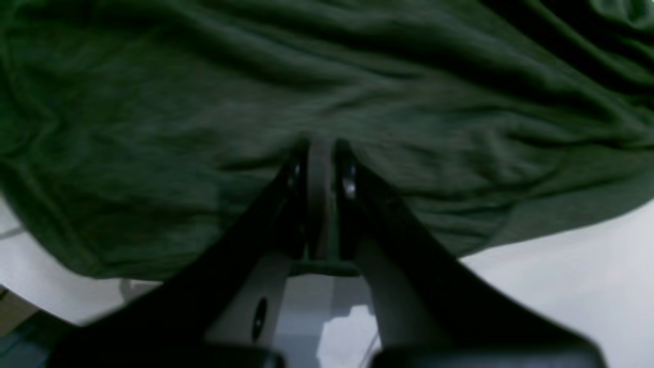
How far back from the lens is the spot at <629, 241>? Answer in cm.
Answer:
19
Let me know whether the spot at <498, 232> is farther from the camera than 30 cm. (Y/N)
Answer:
N
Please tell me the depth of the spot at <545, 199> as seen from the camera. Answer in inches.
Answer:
7
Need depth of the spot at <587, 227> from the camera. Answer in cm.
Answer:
19
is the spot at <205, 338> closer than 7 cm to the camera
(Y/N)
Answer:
Y
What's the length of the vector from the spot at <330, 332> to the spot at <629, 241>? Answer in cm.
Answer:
22
